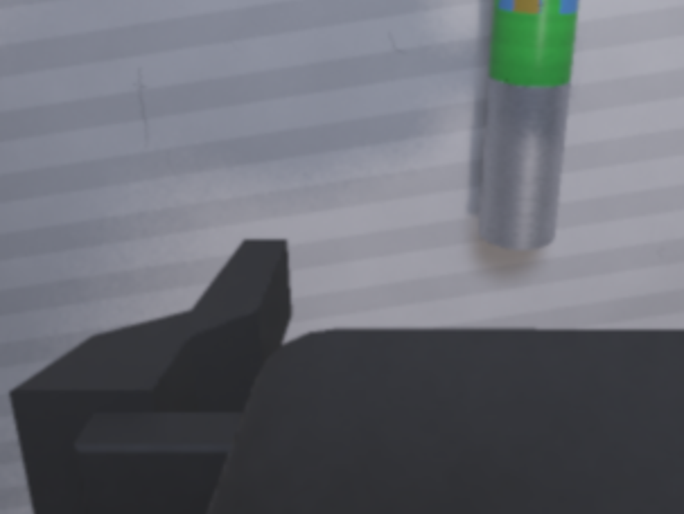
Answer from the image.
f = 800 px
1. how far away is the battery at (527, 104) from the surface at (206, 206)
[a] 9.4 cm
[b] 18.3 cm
[a] 9.4 cm
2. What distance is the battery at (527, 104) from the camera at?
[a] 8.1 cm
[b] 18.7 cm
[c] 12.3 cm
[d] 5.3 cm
[b] 18.7 cm
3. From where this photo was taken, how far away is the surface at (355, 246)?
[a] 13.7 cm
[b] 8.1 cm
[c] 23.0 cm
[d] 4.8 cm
[c] 23.0 cm
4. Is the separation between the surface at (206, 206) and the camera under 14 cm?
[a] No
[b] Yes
[a] No
